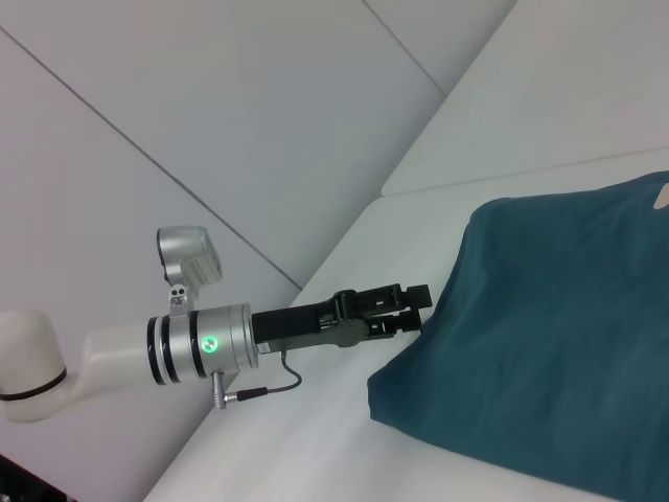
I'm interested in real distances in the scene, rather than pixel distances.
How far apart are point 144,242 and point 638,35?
2.081ft

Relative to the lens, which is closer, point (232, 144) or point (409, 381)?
point (409, 381)

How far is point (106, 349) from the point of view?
0.499 m

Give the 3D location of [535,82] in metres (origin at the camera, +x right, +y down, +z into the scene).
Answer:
(0.239, -0.211, 0.781)

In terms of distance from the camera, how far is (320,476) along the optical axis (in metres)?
0.546

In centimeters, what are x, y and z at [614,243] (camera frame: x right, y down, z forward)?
(19.1, -0.8, 44.5)

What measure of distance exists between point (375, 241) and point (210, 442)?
0.323 m

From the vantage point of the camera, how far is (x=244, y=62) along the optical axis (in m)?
0.882

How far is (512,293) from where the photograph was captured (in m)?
0.497

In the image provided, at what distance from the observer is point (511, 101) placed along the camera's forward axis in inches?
31.25

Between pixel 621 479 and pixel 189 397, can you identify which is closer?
pixel 621 479

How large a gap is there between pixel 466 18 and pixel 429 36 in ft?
0.256

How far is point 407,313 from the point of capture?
567 millimetres

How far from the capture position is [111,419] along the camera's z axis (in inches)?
32.74

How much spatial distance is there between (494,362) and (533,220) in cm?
11.7

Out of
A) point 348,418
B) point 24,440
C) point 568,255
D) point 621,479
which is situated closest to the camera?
point 621,479

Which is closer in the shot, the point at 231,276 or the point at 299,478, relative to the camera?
the point at 299,478

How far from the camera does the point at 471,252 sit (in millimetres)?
519

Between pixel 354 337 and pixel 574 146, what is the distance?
0.912ft

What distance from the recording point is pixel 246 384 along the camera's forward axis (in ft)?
2.680

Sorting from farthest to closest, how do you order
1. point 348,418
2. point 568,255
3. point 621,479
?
point 348,418 → point 568,255 → point 621,479

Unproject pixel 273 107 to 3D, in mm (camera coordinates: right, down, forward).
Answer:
(-96, -210, 905)

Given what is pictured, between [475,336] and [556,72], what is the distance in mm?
405
